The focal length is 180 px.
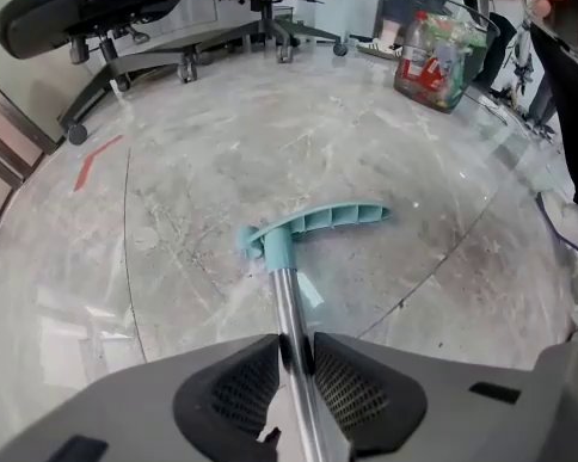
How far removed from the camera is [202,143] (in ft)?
0.778

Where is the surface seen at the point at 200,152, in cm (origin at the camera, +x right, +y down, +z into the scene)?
(-12.4, -11.1, 23.1)

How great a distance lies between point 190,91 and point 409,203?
47.0 cm

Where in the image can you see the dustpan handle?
(288, 302)

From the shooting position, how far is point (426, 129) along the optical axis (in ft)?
0.900

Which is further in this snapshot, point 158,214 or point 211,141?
point 211,141

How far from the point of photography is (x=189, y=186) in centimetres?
21.1

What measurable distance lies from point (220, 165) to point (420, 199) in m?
0.268

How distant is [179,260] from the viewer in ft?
0.566

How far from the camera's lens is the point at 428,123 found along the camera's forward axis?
11.13 inches

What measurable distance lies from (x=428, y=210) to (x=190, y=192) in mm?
303

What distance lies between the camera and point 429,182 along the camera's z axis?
8.67 inches

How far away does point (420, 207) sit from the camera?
7.99 inches

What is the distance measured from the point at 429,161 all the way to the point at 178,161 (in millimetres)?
378

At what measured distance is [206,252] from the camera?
17.7cm

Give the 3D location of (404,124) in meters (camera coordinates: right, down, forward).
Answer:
(0.207, -0.200, 0.274)

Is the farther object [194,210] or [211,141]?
[211,141]
